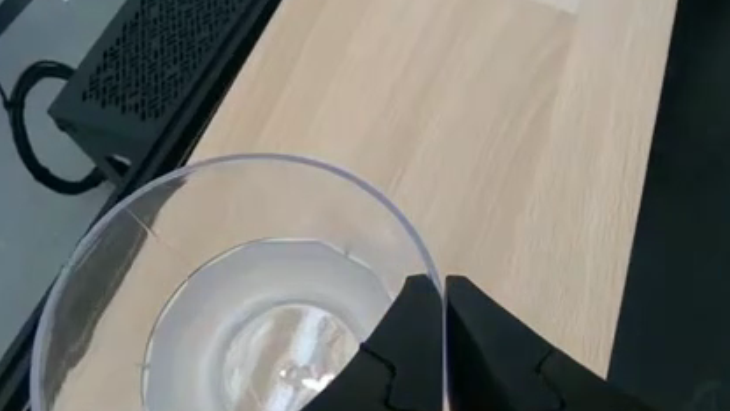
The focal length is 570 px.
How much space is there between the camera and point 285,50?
29.0 centimetres

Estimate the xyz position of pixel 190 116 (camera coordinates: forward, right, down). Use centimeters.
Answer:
(41.1, -12.4, -6.3)

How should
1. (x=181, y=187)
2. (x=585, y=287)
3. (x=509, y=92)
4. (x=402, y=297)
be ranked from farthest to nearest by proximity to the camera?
(x=509, y=92)
(x=585, y=287)
(x=181, y=187)
(x=402, y=297)

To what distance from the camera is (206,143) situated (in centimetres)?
26.7

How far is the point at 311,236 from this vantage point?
148mm

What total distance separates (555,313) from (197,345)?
15.0 centimetres

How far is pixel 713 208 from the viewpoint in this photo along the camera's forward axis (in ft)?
1.33

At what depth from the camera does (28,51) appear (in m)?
1.49

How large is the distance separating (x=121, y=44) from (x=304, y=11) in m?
0.61

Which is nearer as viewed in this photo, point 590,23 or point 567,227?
point 567,227

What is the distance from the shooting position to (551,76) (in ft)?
0.93

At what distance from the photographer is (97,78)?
2.591ft

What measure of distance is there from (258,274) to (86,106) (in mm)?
727

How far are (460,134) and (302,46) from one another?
93mm

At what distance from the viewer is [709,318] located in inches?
14.70

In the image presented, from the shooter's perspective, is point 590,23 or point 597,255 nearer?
point 597,255

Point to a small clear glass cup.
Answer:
(236,299)

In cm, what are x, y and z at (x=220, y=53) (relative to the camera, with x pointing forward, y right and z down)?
(43.7, -11.0, -11.6)
